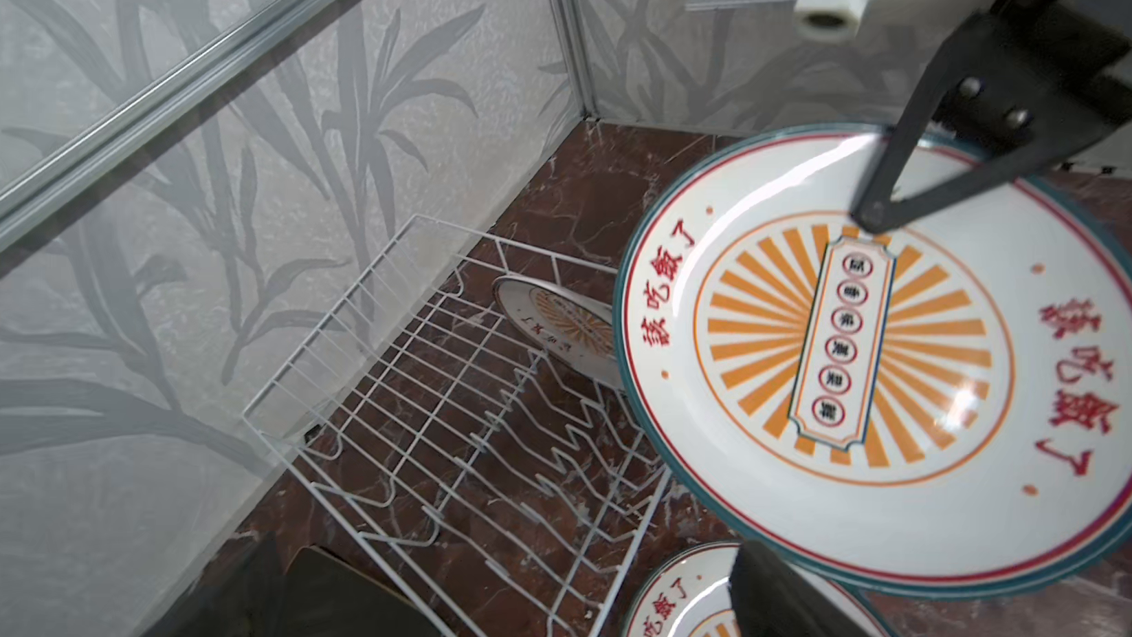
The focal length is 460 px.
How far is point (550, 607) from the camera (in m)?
0.420
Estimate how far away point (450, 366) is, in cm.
62.9
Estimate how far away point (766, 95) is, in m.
0.711
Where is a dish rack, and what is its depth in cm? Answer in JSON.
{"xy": [486, 467], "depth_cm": 52.2}
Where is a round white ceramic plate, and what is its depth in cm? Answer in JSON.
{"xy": [899, 395], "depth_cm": 20.3}
